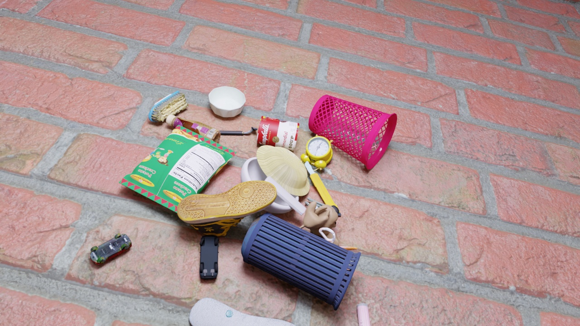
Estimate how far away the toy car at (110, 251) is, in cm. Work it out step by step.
Edge pixels: (90, 259), (129, 238)
Real size parallel to the image plane ≈ 10.1 cm
Apparent size = √((129 − 90)² + (259 − 238)²) = 44 px
Focal length ≈ 420 px
Depth = focal length × real size / apparent size = 420 × 10.1 / 44 = 96.4 cm
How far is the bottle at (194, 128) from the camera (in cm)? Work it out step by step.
Edge pixels: (166, 118), (220, 136)
Real size parallel to the image plane ≈ 17.0 cm
Apparent size = √((220 − 166)² + (136 − 118)²) = 57 px
Depth = focal length × real size / apparent size = 420 × 17.0 / 57 = 125.3 cm
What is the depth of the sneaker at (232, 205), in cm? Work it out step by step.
Edge pixels: (178, 217), (276, 192)
Real size parallel to the image plane ≈ 24.5 cm
Apparent size = √((276 − 178)² + (217 − 192)²) = 101 px
Depth = focal length × real size / apparent size = 420 × 24.5 / 101 = 101.9 cm
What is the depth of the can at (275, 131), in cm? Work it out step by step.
Edge pixels: (257, 130), (297, 137)
Real size parallel to the image plane ≈ 12.3 cm
Apparent size = √((297 − 257)² + (137 − 130)²) = 41 px
Depth = focal length × real size / apparent size = 420 × 12.3 / 41 = 126.0 cm
